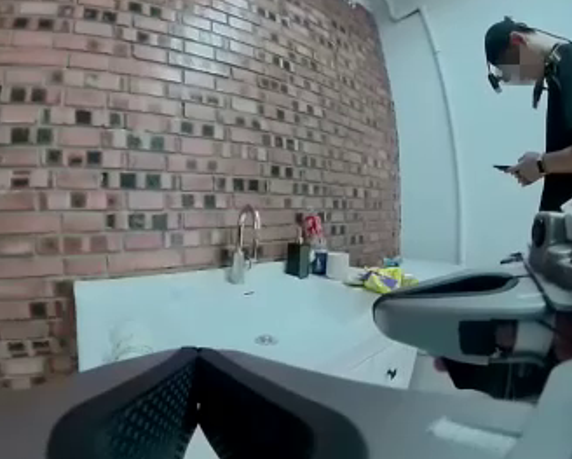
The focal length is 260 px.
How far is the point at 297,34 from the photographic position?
1123mm

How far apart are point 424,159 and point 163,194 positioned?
1.652 m

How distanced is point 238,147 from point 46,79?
0.657 m

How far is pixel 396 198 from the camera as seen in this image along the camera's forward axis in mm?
1778

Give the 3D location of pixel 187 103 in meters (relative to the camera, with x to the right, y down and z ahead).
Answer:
(-0.299, -0.415, 0.760)

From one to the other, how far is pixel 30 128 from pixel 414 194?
2.009 m

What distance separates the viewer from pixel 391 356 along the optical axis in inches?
30.09

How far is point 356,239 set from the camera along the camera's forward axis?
144.9 cm

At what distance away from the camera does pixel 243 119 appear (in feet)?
3.002

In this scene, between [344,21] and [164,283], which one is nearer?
[164,283]

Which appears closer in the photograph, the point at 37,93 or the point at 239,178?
the point at 37,93

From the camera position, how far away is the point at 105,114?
0.581 m

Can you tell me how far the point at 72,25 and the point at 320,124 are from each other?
106.3cm

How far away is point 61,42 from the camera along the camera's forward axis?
18.26 inches

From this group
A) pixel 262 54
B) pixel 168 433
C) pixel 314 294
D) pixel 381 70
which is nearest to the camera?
pixel 168 433

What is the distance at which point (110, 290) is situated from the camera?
1.929 ft

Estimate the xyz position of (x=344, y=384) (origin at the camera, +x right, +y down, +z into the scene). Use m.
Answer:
(0.021, 0.049, 0.081)

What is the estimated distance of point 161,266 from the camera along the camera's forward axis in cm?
73.0

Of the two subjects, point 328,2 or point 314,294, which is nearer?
point 314,294

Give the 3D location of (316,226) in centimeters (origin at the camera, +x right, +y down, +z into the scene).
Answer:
(12.1, -1.3, 107.9)

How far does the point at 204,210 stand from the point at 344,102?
998 mm

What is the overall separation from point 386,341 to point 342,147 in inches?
36.77

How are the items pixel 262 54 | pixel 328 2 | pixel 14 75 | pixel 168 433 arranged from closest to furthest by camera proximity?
pixel 168 433 < pixel 14 75 < pixel 262 54 < pixel 328 2
